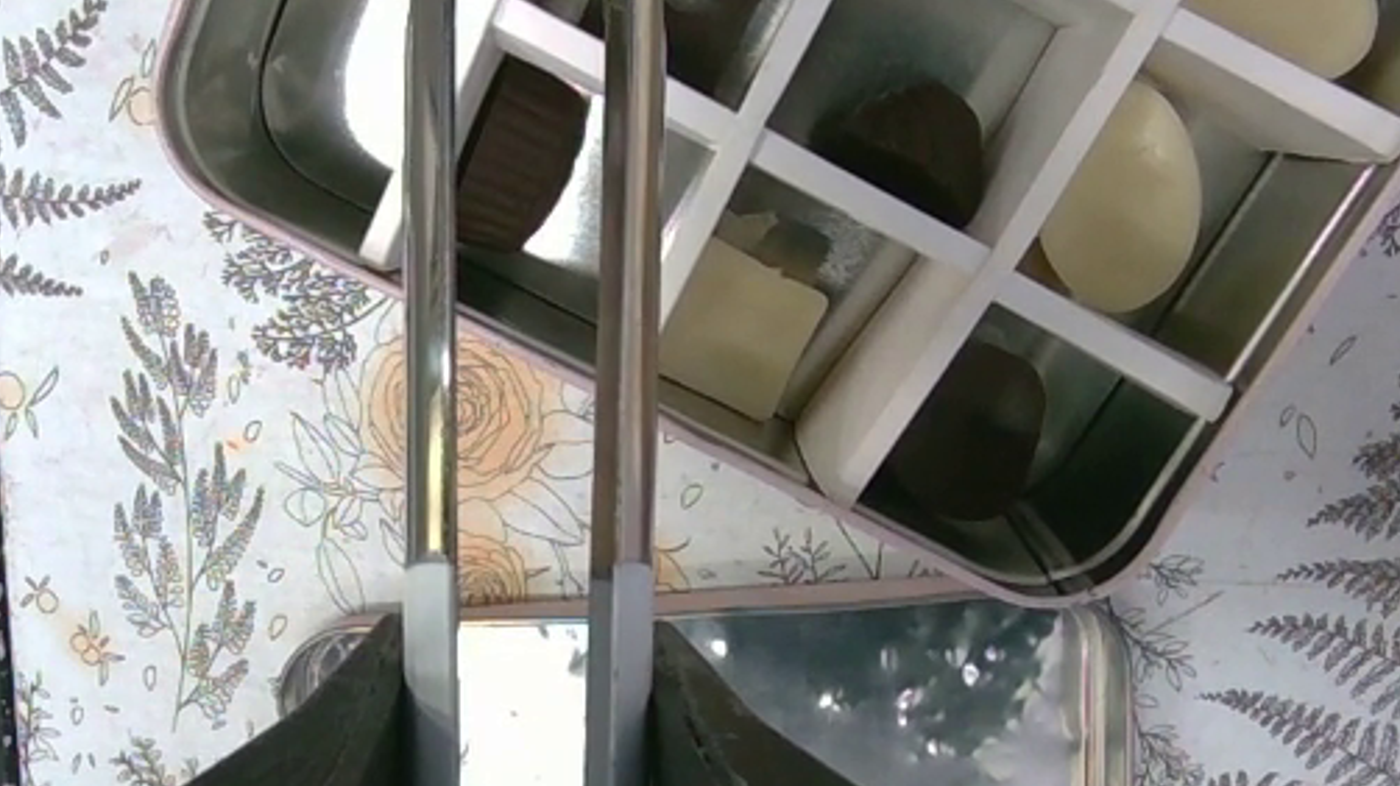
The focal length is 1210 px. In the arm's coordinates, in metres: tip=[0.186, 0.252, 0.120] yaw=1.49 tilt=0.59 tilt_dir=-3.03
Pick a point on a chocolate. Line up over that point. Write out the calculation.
Chocolate: pixel (904, 140)
Going straight down, the gripper lands at: (601, 423)
Gap right in the image ≈ 0.053 m
Gap up in the image ≈ 0.059 m
Image right, in the arm's axes = (cos(yaw), sin(yaw)) = (cos(1.49), sin(1.49)) = (0.081, 0.997)
Image up, in the arm's axes = (-sin(yaw), cos(yaw)) = (-0.997, 0.081)
Move = gap right × image right + gap up × image up = 0.053 × (0.081, 0.997) + 0.059 × (-0.997, 0.081) = (-0.055, 0.058) m
Goal = tip + move = (0.186, 0.252) + (-0.055, 0.058) = (0.131, 0.310) m
Distance to move = √((-0.055)² + 0.058²) = 0.080 m
Lined up before moving (within 0.02 m)? 0.080 ≥ 0.02, so no
